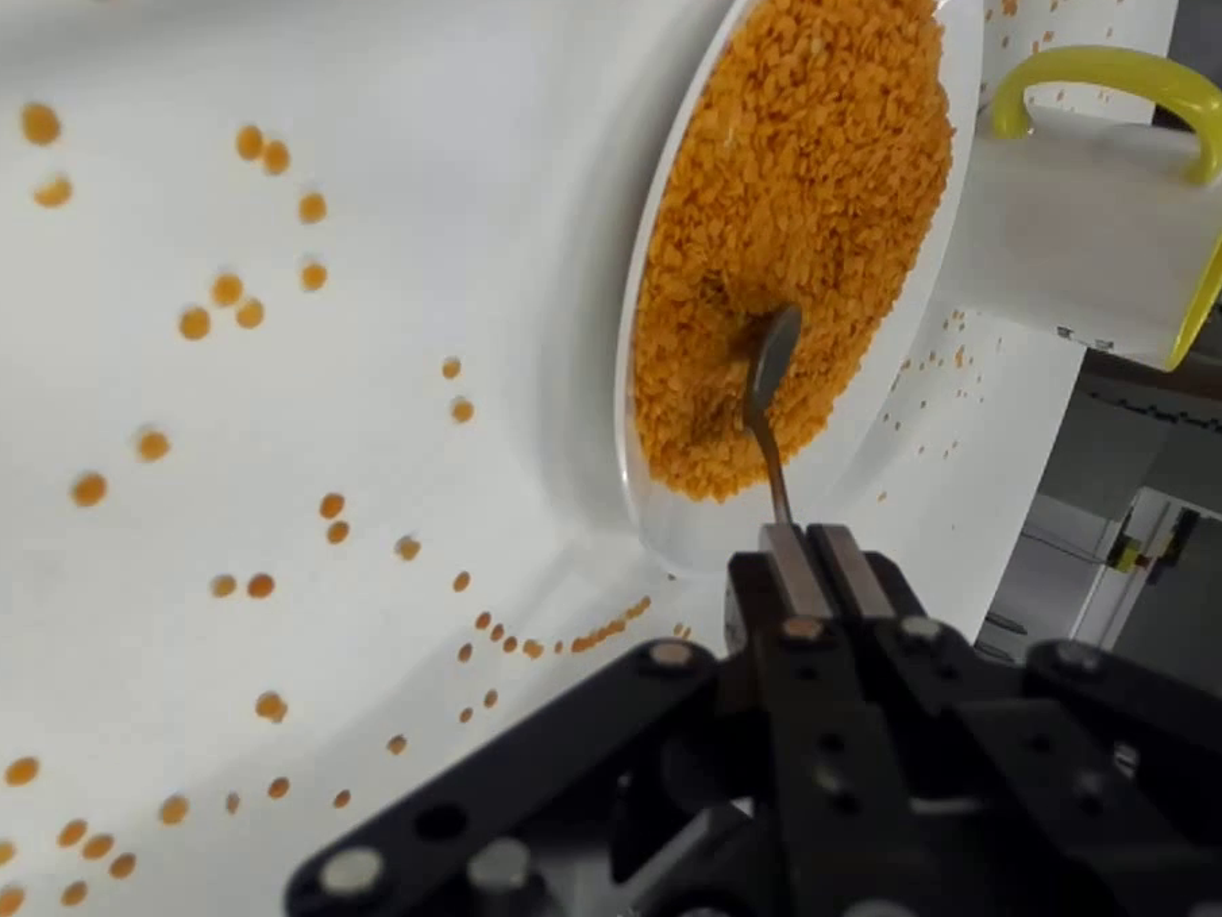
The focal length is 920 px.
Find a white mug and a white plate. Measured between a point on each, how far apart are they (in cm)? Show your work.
White mug: pixel (1109, 205), depth ≈ 31.6 cm
White plate: pixel (689, 530), depth ≈ 26.1 cm
Difference in the image plane ≈ 18.2 cm
Depth difference = 31.6 - 26.1 = 5.5 cm
Distance = √(difference in the image plane² + depth difference²) = √(18.2² + 5.5²) = 19.0 cm
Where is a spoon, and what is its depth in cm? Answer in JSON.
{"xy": [767, 370], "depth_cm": 24.9}
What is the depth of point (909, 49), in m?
0.233
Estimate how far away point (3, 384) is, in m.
0.114
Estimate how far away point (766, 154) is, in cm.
22.2
